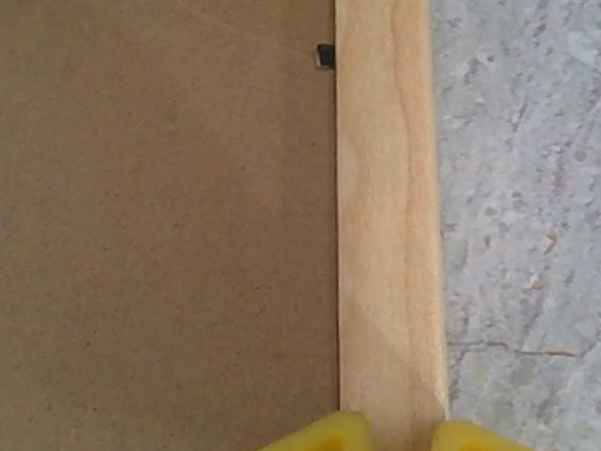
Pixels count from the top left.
(1) Tell me the distance from the viewpoint to the spot at pixel column 544, row 226. Give it in centimeters. Reply in plain English.
Solution: 10.7cm.
(2) does the spot at pixel column 539, row 411 sit further than 5.8cm away from the lens
Solution: Yes
(3) What's the camera depth reading for the spot at pixel column 478, row 219 (centimeters)? Reply in plain English.
Solution: Looks like 11.1cm.
(4) What's the length of the vector from the spot at pixel column 526, row 66 to the spot at pixel column 115, row 332 (centimeters)? Reply in plain English.
Solution: Best guess: 8.7cm.
(5) In this picture, how far from the camera is the spot at pixel column 345, row 261 (centimeters)? Reply in plain English.
Solution: It's 10.7cm away.
